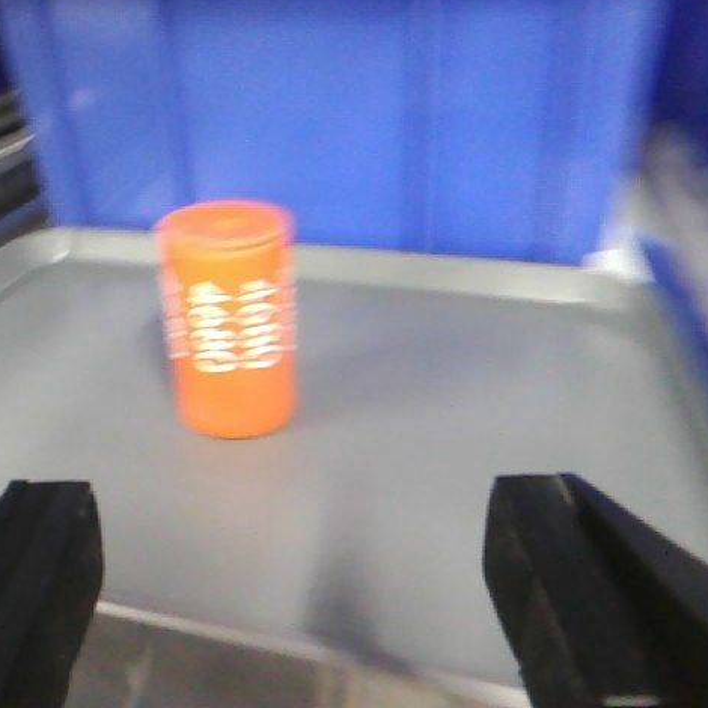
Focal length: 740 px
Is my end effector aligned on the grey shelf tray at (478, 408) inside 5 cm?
no
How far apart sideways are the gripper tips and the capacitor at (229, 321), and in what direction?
left: 1.7 cm
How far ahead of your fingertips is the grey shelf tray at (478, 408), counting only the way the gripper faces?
17.4 cm
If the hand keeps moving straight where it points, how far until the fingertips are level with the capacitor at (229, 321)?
14.8 cm
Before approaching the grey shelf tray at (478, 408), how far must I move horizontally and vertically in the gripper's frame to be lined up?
right: 8.4 cm / down: 7.4 cm
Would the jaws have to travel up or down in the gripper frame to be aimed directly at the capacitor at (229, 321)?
down
